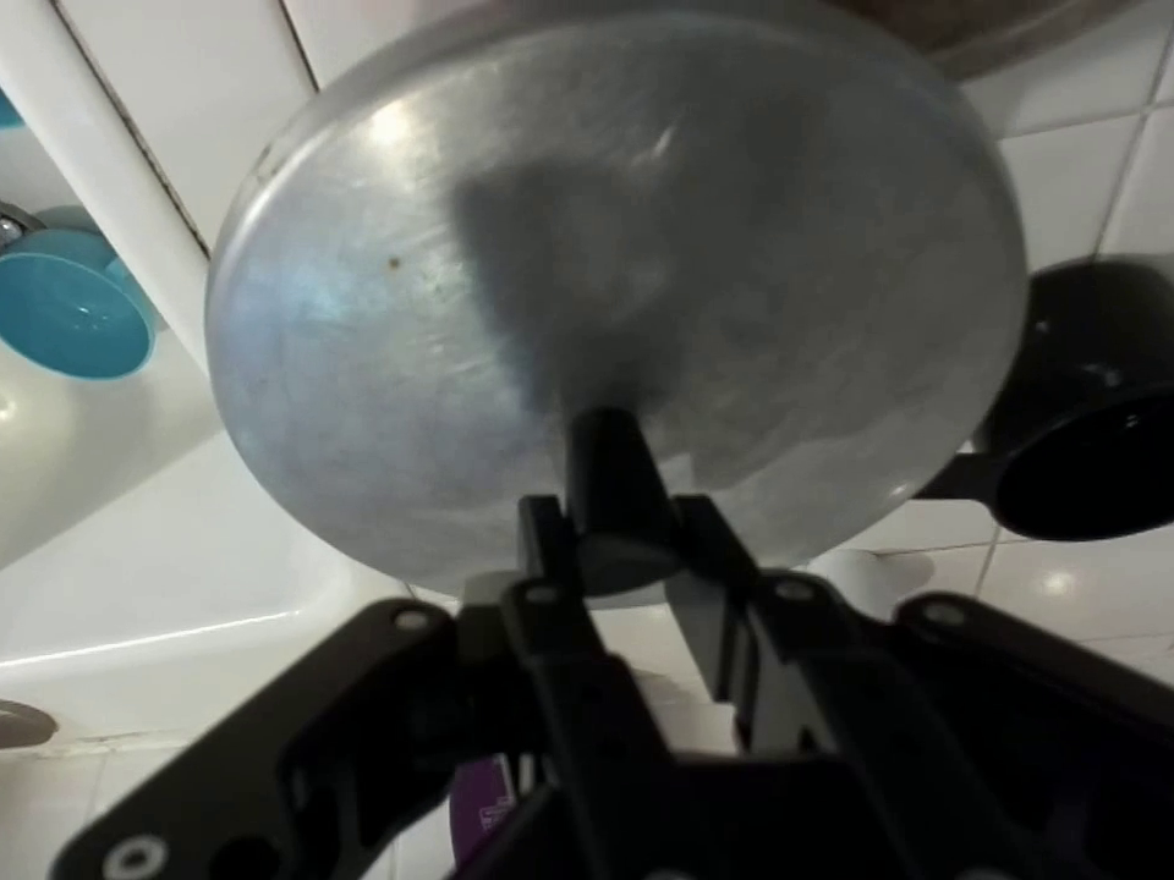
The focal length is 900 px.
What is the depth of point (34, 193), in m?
0.51
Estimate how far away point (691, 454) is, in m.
0.18
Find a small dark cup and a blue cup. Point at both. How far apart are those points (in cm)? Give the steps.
Small dark cup: at (1104, 441), depth ≈ 29.3 cm
Blue cup: at (60, 297), depth ≈ 53.9 cm
Gap across the image ≈ 45.9 cm
Depth gap = 53.9 - 29.3 = 24.6 cm
Total distance = sqrt(gap across the image^2 + depth gap^2) = sqrt(45.9^2 + 24.6^2) = 52.1 cm
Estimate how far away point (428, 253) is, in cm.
14.6
